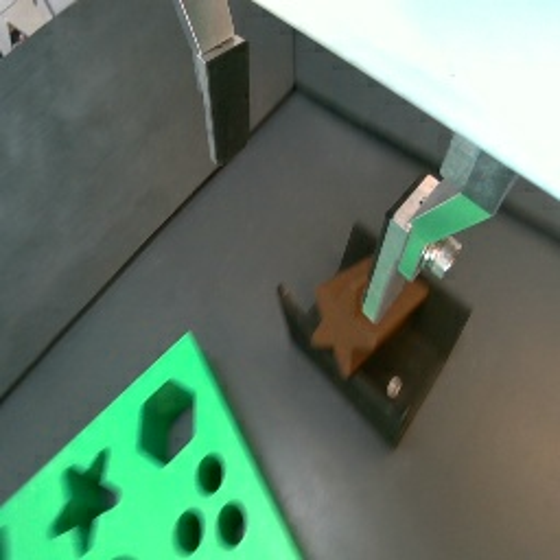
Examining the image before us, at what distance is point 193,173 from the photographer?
44.7 cm

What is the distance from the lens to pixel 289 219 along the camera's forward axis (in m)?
0.406

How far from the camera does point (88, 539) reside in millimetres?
266

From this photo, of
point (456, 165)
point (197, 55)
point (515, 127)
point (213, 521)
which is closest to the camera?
point (515, 127)

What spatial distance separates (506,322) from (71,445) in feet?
1.282

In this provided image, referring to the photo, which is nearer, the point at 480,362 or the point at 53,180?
the point at 480,362

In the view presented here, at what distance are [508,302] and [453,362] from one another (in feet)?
0.229

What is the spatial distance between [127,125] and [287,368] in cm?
29.2

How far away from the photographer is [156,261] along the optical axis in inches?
16.61

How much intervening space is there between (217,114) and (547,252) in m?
0.340

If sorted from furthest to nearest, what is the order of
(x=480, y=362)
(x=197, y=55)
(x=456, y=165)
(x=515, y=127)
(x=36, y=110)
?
(x=36, y=110) → (x=480, y=362) → (x=197, y=55) → (x=456, y=165) → (x=515, y=127)

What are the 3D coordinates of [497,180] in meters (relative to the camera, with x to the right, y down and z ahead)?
(0.056, -0.019, 0.084)

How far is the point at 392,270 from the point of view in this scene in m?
0.114

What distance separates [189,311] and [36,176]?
20.8 cm

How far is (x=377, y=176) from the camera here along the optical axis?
40.7 centimetres

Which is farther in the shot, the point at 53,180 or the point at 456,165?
the point at 53,180

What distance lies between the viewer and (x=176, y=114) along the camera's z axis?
43.4 centimetres

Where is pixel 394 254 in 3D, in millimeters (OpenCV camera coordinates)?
(39, -7, 110)

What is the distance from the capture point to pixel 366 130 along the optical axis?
442 mm

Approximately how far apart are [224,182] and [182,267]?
106 millimetres

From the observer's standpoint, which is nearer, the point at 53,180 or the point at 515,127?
the point at 515,127

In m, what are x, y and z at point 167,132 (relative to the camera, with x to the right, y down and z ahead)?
(-0.134, -0.142, 0.432)

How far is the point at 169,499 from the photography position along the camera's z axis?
10.00 inches
